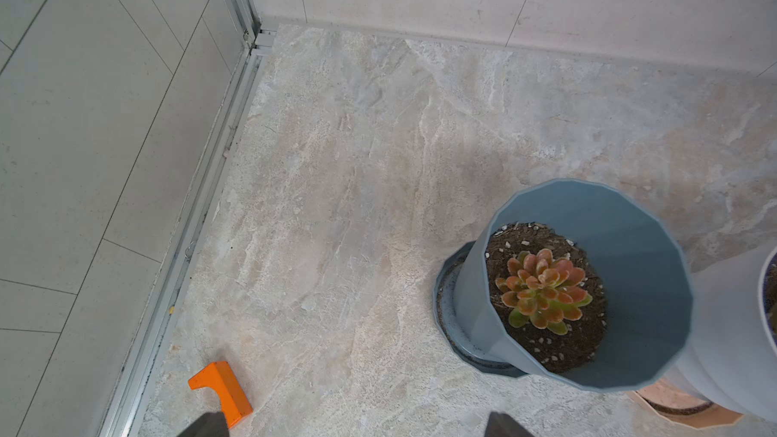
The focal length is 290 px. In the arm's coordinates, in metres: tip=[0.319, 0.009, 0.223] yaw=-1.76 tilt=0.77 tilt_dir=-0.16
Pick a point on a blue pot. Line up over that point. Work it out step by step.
Blue pot: at (624, 203)
Where the gripper would land: (363, 376)
Offset right in the image ≈ 0.197 m
Offset up in the image ≈ 0.119 m
Image right, in the arm's axes = (cos(yaw), sin(yaw)) = (cos(-1.76), sin(-1.76)) = (-0.188, -0.982)
Image up, in the arm's axes = (-sin(yaw), cos(yaw)) = (0.982, -0.188)
Move = offset right × image right + offset up × image up = 0.197 × (-0.188, -0.982) + 0.119 × (0.982, -0.188) = (0.080, -0.216) m
Goal = tip + move = (0.319, 0.009) + (0.080, -0.216) = (0.399, -0.207) m
Length of the move = √(0.080² + (-0.216)²) = 0.230 m
Already lined up (within 0.02 m)? 0.230 ≥ 0.02, so no
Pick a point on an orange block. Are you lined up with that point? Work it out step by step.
Orange block: at (223, 392)
Where the gripper would land: (363, 376)
Offset right in the image ≈ -0.133 m
Offset up in the image ≈ -0.010 m
Image right, in the arm's axes = (cos(yaw), sin(yaw)) = (cos(-1.76), sin(-1.76)) = (-0.188, -0.982)
Image up, in the arm's axes = (-sin(yaw), cos(yaw)) = (0.982, -0.188)
Move = offset right × image right + offset up × image up = -0.133 × (-0.188, -0.982) + (-0.010) × (0.982, -0.188) = (0.015, 0.132) m
Goal = tip + move = (0.319, 0.009) + (0.015, 0.132) = (0.334, 0.141) m
Length of the move = √(0.015² + 0.132²) = 0.133 m
Lined up (within 0.02 m)? 0.133 ≥ 0.02, so no
